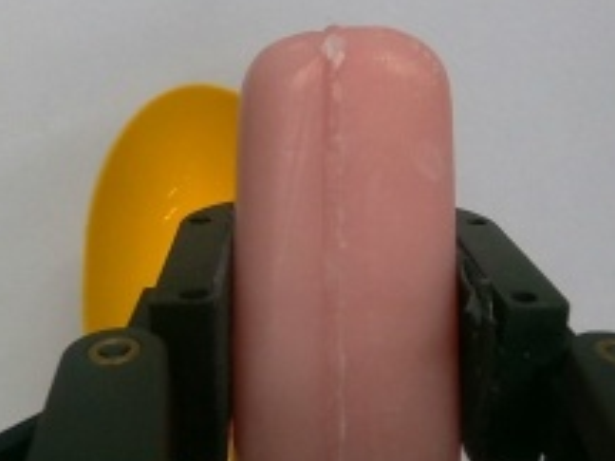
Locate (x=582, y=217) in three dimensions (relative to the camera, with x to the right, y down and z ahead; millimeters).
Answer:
(100, -4, 228)

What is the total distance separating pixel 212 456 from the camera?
0.08m

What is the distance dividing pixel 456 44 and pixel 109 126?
0.451 feet

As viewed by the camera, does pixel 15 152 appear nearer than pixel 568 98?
Yes

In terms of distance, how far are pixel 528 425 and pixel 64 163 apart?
7.52 inches

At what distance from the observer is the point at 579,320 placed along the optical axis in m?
0.21

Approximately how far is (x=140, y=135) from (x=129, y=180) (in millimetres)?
13

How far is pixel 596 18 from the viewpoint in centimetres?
25.7

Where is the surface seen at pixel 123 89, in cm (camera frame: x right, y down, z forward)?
(-6.9, -5.2, 23.3)

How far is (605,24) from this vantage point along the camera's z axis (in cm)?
25.6

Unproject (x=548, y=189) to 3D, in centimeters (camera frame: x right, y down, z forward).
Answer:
(8.8, -1.5, 23.1)

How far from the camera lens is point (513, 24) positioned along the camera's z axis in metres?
0.25

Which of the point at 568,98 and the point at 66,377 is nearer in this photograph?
the point at 66,377

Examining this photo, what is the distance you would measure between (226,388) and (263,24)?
0.19 m

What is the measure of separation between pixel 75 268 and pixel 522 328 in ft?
0.56

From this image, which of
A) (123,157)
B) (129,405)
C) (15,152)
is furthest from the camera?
(15,152)

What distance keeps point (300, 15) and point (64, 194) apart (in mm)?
114

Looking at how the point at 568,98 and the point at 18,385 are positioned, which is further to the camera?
the point at 568,98

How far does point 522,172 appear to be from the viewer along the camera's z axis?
0.23 meters

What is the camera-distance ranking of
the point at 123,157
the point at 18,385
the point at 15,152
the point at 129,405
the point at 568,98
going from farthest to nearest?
the point at 568,98 → the point at 15,152 → the point at 18,385 → the point at 123,157 → the point at 129,405

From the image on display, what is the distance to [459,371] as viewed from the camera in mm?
85

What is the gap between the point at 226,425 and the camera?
0.08 metres

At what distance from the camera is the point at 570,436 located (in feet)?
0.24
